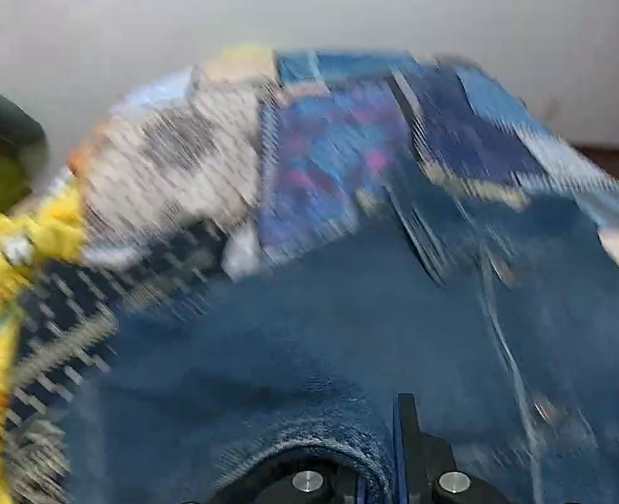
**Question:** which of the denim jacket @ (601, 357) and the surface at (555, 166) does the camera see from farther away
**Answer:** the surface at (555, 166)

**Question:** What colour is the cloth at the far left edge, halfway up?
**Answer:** Yellow

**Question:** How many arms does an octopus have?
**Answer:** Eight

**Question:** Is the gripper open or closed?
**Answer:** Looks mostly closed, gripping some fabric

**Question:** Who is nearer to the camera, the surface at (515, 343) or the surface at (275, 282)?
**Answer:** the surface at (515, 343)

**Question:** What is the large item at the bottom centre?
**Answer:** A denim jacket or shirt

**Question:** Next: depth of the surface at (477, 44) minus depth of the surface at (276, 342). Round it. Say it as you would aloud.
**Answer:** one hundred two centimetres

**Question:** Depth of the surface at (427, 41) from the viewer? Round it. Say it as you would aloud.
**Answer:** one hundred twenty-four centimetres

